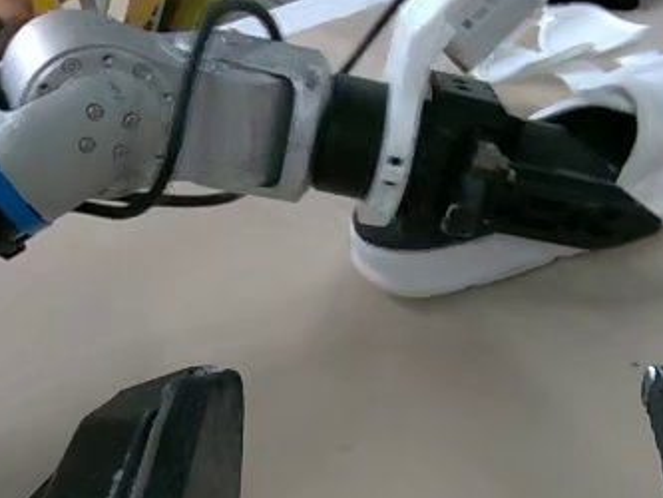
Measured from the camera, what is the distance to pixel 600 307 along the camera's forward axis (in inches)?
12.11

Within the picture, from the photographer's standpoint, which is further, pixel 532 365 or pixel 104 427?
pixel 532 365

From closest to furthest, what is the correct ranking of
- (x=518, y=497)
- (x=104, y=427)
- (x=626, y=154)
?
1. (x=104, y=427)
2. (x=518, y=497)
3. (x=626, y=154)

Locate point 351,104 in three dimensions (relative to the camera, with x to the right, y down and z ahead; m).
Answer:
(0.008, -0.053, 0.294)

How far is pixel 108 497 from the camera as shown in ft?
0.212

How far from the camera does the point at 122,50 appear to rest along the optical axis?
27.1 cm

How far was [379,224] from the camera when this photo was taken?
0.310 m

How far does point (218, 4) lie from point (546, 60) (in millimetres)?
283

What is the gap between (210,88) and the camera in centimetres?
28.2

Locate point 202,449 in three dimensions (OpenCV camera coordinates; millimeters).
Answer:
(-12, 19, 75)

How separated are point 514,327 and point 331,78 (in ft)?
0.396

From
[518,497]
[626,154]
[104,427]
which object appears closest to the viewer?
[104,427]

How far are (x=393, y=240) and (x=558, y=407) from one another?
100mm

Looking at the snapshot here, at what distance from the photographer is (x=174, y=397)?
0.078 metres

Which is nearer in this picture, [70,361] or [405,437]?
[405,437]

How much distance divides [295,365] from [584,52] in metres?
0.285

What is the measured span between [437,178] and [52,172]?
136mm

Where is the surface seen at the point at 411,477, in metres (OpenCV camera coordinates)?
(0.027, 0.077, 0.258)

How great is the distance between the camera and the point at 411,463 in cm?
26.4

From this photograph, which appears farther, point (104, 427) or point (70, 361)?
point (70, 361)

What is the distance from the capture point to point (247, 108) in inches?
11.31

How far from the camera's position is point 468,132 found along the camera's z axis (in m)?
0.291

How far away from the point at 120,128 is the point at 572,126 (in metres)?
0.192
